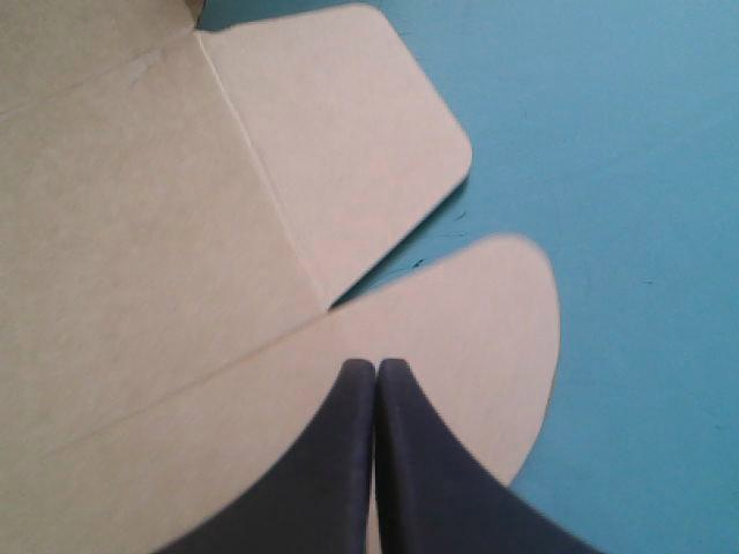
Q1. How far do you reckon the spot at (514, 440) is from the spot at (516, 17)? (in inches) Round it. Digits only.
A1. 9

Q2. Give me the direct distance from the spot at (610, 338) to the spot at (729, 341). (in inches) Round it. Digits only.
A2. 2

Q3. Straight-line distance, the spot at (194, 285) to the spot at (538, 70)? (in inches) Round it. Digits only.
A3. 8

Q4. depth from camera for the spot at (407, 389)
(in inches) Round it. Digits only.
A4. 4

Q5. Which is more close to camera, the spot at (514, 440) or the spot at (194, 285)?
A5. spot at (514, 440)

